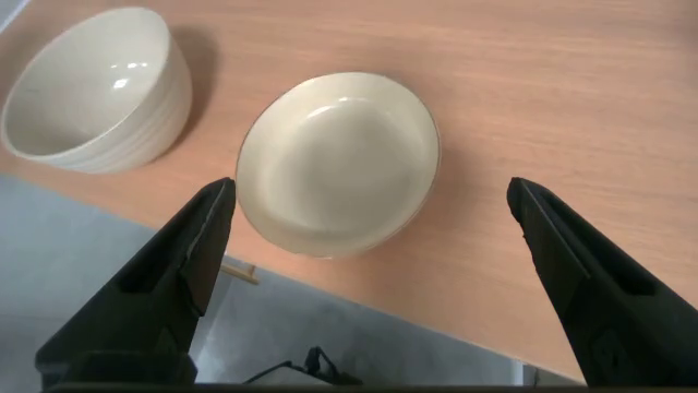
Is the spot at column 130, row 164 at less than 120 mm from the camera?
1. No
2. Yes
1
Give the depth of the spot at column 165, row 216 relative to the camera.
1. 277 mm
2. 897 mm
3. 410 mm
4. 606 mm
1
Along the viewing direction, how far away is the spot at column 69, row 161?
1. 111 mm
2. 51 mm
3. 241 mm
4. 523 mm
3
